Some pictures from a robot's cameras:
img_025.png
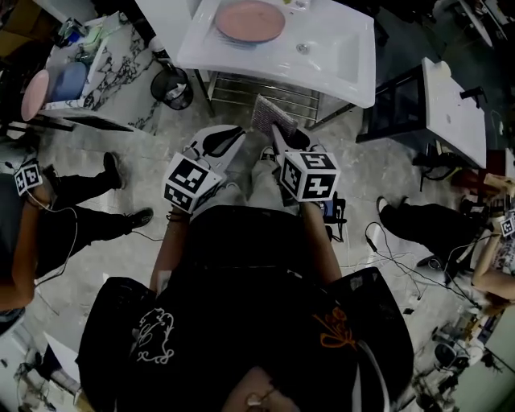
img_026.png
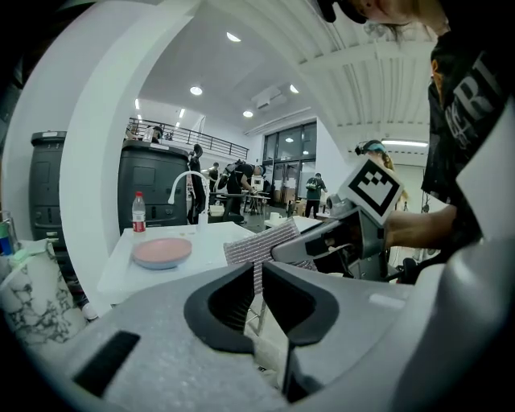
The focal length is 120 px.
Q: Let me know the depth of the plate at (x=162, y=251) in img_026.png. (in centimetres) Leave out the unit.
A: 45
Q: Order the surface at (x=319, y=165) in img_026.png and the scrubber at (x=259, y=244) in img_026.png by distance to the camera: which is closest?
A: scrubber at (x=259, y=244) in img_026.png
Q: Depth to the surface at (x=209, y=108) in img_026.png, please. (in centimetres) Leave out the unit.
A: 524
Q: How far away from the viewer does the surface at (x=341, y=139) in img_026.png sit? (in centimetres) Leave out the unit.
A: 293
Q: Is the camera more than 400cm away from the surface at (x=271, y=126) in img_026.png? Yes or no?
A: yes
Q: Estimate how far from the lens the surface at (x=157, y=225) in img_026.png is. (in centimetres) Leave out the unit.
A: 75
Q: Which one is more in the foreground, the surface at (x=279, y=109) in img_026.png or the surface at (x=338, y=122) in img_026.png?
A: surface at (x=338, y=122) in img_026.png
